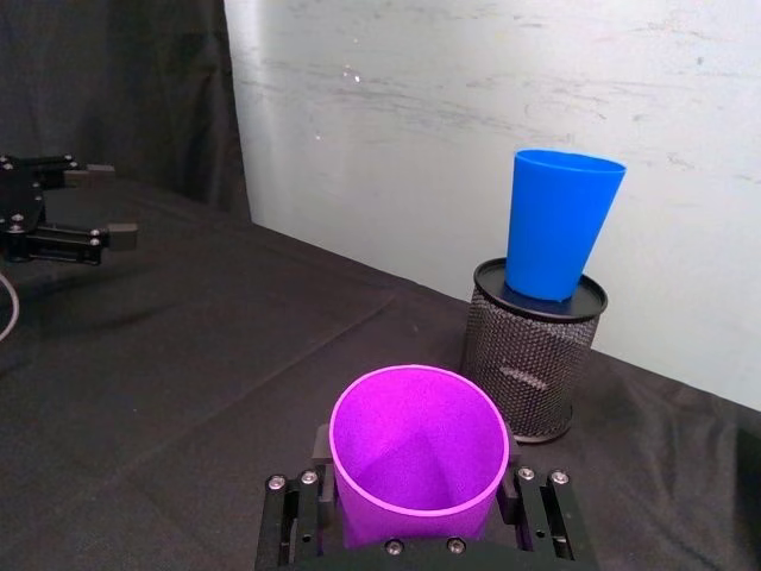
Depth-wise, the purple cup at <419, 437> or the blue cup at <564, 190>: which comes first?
The purple cup sits closer.
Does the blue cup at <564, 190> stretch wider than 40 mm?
Yes
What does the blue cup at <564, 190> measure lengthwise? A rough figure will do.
About 94 mm, I think.
